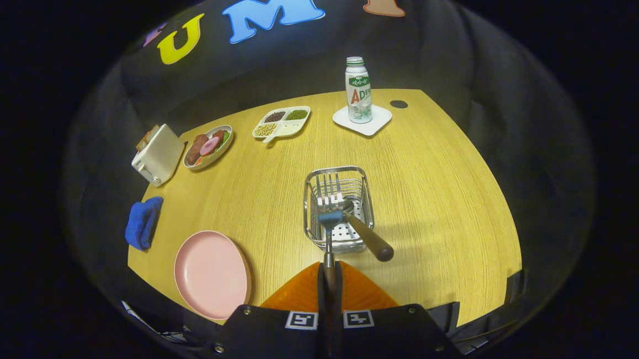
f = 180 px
closer to camera: the drink bottle @ [358, 90] or the pink plate @ [211, 274]? Use a full sentence.
=> Weighing the drink bottle @ [358, 90] against the pink plate @ [211, 274] for camera distance, the nearer is the pink plate.
Determine whether the spot at [202, 130] is positioned farther from the camera than the white coaster @ [379, 122].
=> Yes
Depth of the spot at [292, 235] from the viewer, in cm? A rough figure will do. Use a full sentence.
=> The range from the camera to the spot at [292, 235] is 27 cm.
Okay, the spot at [414, 69] versus the spot at [442, 102]: which one's closer to the camera? Use a full sentence.
=> Of the spot at [442, 102] and the spot at [414, 69], the one nearer the lens is the spot at [414, 69].
Estimate the real-world distance between the spot at [292, 235] and the spot at [442, 102]. Measure in cm. A rough figure will do. Use a full sentence.
=> The spot at [442, 102] lies at a distance from the spot at [292, 235] of about 76 cm.
Determine whether the spot at [419, 207] is located at a distance greater than 50 cm from the camera.
=> No
If you stretched a string from the pink plate @ [211, 274] straight to the white coaster @ [379, 122], how long would it be, in cm? A rough figure will do. Use a full sentence.
=> A string stretched from the pink plate @ [211, 274] to the white coaster @ [379, 122] would measure 50 cm.
